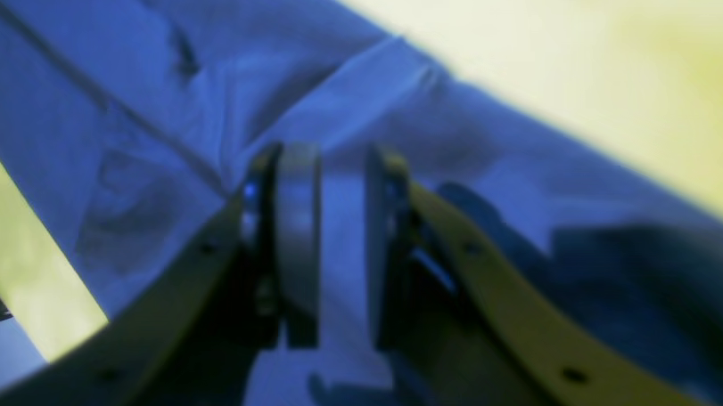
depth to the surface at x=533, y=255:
17 centimeters
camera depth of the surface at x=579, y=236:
16 centimeters
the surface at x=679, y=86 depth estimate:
16 centimeters
